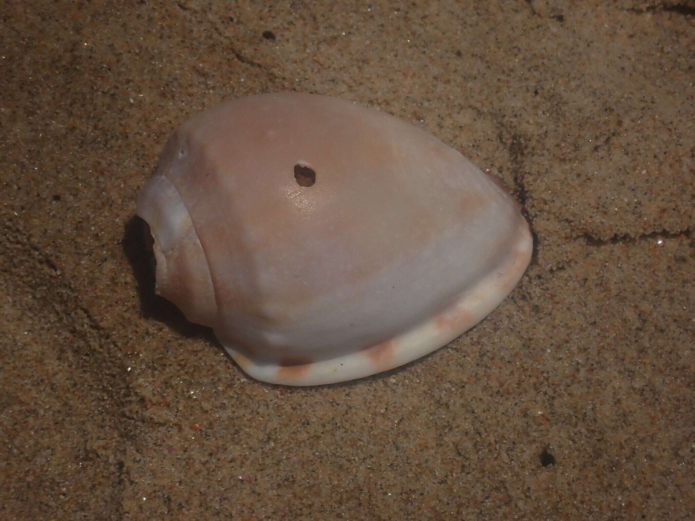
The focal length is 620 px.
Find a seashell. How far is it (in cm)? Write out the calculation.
Location: (326, 237)
Opposite edges: (137, 204), (523, 271)
Span in the image = √((523 − 137)² + (271 − 204)²) = 392 px
Physical span ≈ 6.0 cm
Depth = focal length × physical span ÷ span in the image = 620 × 6.0 ÷ 392 = 9.5 cm
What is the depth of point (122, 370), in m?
0.10
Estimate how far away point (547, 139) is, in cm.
11.4
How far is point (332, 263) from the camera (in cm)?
9.2
